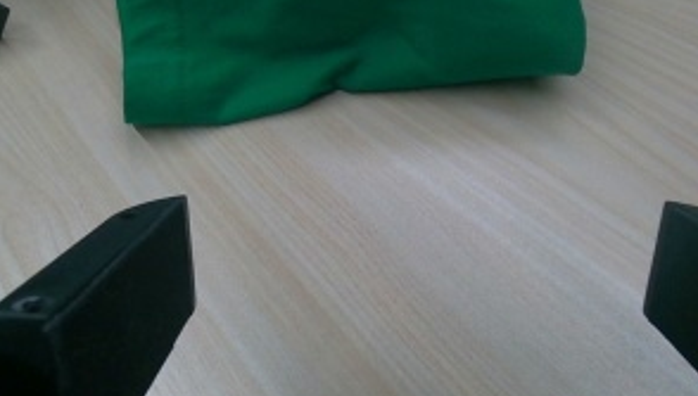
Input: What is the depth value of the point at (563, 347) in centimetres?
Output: 14.7 cm.
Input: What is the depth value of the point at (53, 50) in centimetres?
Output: 23.7 cm.
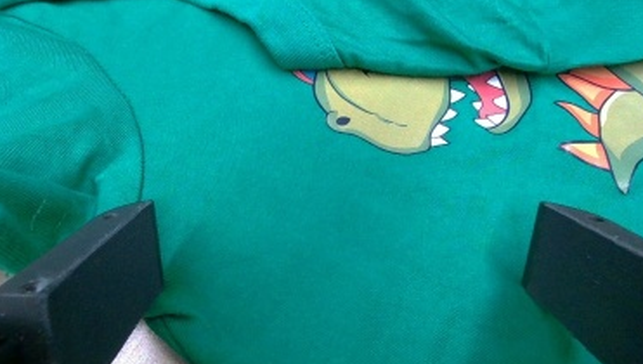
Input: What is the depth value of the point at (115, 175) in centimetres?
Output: 9.2 cm.
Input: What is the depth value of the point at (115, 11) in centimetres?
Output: 13.6 cm.
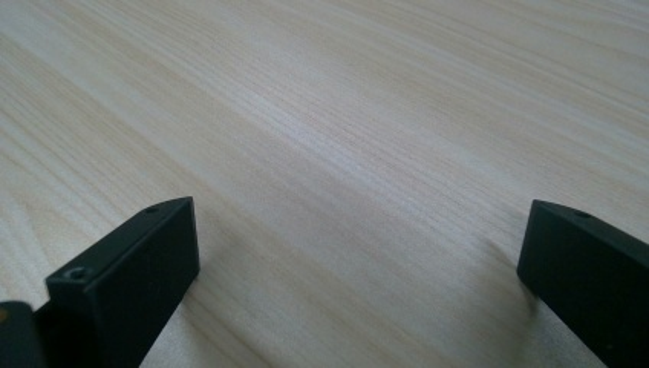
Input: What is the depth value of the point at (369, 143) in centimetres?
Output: 11.8 cm.
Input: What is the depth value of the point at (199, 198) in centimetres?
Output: 10.9 cm.
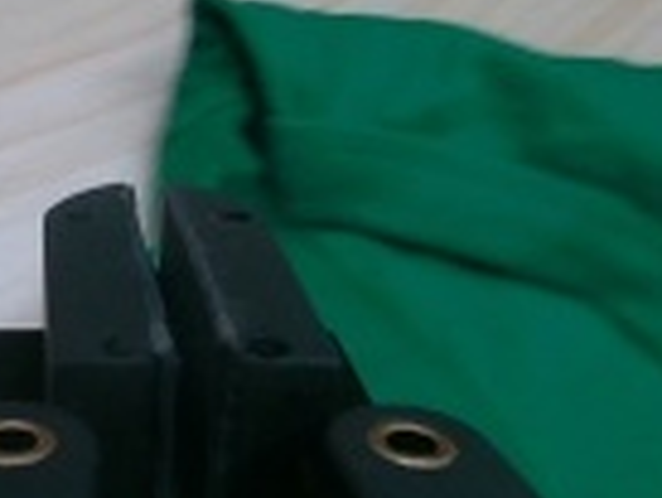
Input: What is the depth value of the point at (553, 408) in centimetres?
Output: 19.7 cm.
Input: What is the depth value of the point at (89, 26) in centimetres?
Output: 21.8 cm.
